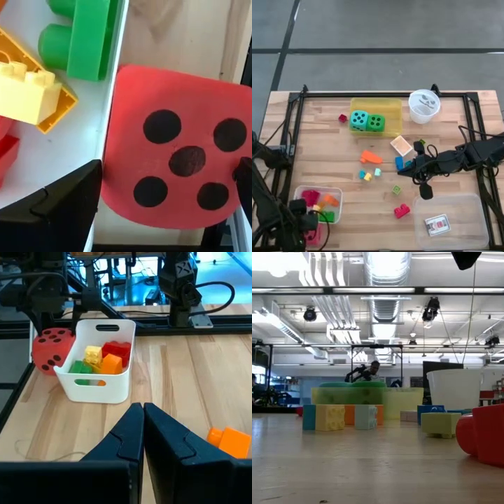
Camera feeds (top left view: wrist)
point (x=97, y=98) depth value: 170 mm
the red die at pixel (x=184, y=164) distance from viewpoint: 104 mm
point (x=224, y=58) to the red die at pixel (x=184, y=164) straight line: 109 mm
d(point (x=159, y=97), point (x=97, y=98)): 82 mm
distance camera to point (x=207, y=150): 103 mm
farther target (point (x=159, y=97), point (x=62, y=82)): point (x=62, y=82)
point (x=207, y=150) distance from point (x=131, y=67): 52 mm
distance from camera to point (x=3, y=38): 138 mm
